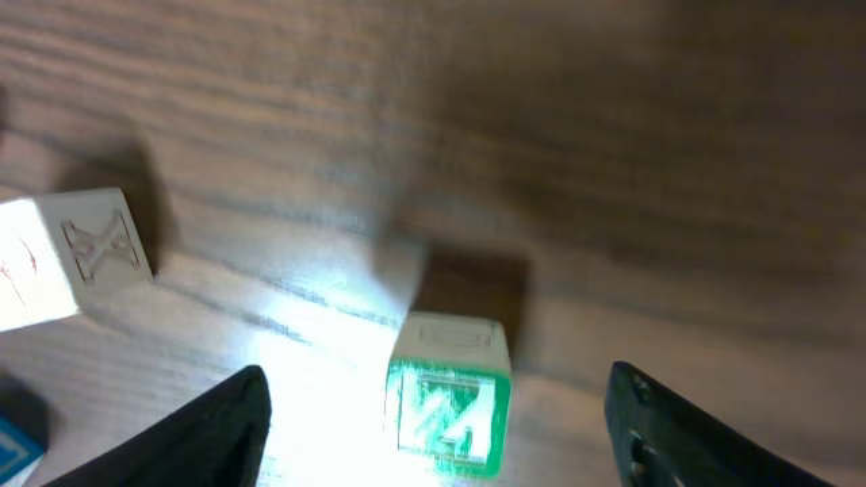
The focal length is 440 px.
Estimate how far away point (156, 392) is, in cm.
14.9
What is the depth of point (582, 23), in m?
0.12
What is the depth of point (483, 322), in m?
0.13
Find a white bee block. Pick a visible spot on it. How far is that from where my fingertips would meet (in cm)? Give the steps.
Where the fingertips would meet: pixel (428, 402), depth ≈ 9.5 cm
White bee block: pixel (73, 257), depth ≈ 11.4 cm
Forward = object depth - fingertip depth = 11.4 - 9.5 = 1.9 cm
Right of the fingertips ≈ -9.3 cm
Down from the fingertips ≈ -3.1 cm
Total distance = √(forward² + right² + down²) = √(1.9² + (-9.3)² + (-3.1)²) = 10.0 cm
